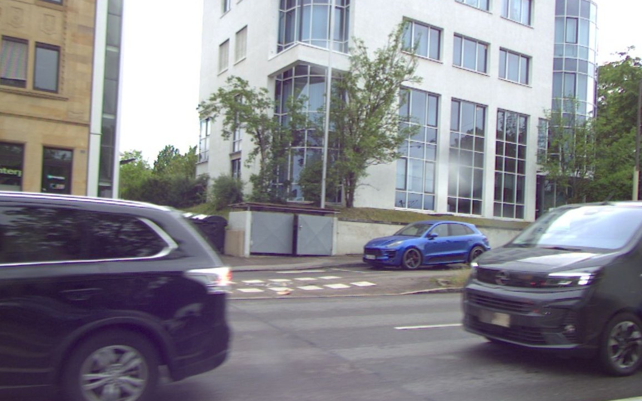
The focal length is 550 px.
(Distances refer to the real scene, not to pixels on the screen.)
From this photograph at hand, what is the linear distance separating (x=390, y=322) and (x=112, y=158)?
854 inches

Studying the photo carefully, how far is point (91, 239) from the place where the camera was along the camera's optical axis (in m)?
3.88

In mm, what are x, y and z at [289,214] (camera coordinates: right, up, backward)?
(-1218, -530, -20895)

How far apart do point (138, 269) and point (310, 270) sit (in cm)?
1061

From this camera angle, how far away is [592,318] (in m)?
5.77

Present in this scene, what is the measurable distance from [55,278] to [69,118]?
18602 millimetres

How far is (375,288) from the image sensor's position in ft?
38.3

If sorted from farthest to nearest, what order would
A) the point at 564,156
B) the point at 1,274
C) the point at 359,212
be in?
the point at 564,156, the point at 359,212, the point at 1,274

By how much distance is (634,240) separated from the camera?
20.3ft

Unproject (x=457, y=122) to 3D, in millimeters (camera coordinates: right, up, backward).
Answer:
(7386, 4087, -30835)

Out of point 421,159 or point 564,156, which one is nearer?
point 421,159

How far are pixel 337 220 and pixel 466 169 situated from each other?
12144mm

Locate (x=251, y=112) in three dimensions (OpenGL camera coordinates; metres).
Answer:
(-3.04, 3.68, -23.80)

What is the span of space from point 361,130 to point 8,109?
43.3 feet

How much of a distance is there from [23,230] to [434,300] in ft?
26.1

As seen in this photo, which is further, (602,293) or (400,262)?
(400,262)

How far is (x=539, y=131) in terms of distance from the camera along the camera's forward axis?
33.0 metres

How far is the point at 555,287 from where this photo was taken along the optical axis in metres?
5.91

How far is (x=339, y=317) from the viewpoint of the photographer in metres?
8.12

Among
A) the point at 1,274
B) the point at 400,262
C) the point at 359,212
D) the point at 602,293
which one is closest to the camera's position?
the point at 1,274

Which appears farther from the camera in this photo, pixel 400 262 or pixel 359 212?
pixel 359 212

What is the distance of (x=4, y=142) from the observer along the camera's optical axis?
73.5ft

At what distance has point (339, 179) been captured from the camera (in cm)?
2668
